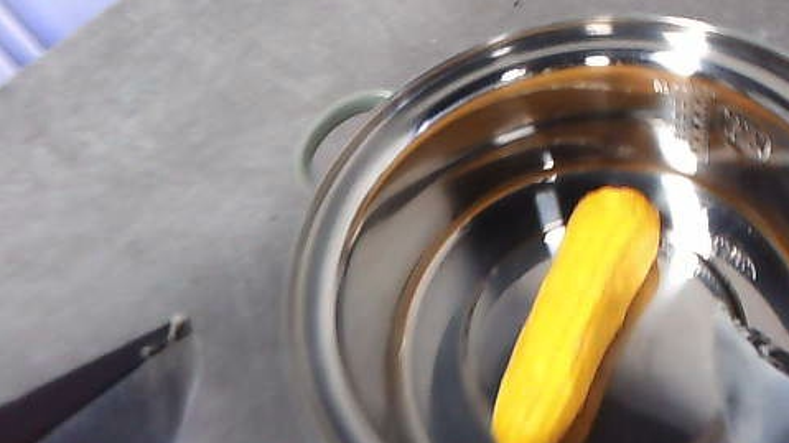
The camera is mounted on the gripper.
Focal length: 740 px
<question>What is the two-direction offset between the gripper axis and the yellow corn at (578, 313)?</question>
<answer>2.0 in right and 3.5 in down</answer>
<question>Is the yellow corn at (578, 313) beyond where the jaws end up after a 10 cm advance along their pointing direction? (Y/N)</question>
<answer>Y</answer>
